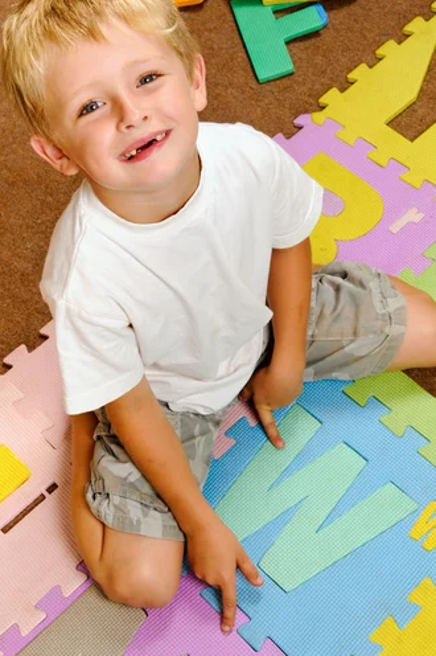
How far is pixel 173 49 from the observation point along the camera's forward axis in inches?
32.5

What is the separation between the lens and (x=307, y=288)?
3.60ft

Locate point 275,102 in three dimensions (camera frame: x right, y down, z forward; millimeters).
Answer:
(97, -379, 1482)

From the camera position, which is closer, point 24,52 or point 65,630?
point 24,52

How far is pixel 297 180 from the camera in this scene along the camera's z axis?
1.01m

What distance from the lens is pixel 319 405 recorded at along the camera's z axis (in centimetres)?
120

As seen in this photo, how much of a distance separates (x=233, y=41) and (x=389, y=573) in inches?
37.2

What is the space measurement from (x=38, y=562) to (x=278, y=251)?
0.49m

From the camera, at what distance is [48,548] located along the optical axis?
113 centimetres

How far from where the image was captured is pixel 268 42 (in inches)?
60.1

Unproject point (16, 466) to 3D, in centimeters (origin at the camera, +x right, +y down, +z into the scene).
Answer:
(-27, 18, 118)

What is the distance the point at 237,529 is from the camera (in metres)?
1.12

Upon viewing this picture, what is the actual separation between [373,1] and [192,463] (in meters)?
0.95

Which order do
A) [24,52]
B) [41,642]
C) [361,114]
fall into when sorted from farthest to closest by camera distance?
[361,114] > [41,642] > [24,52]

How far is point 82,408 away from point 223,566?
285 mm

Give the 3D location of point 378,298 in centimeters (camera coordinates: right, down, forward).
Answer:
(21, -4, 117)

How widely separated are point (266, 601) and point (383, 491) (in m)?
0.20

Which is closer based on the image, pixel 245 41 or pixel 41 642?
pixel 41 642

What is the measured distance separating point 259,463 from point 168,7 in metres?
0.59

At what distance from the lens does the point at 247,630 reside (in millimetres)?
1059

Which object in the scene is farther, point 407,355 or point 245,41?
point 245,41

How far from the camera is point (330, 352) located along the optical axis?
1.17 m

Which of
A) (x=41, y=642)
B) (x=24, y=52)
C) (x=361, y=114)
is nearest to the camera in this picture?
(x=24, y=52)
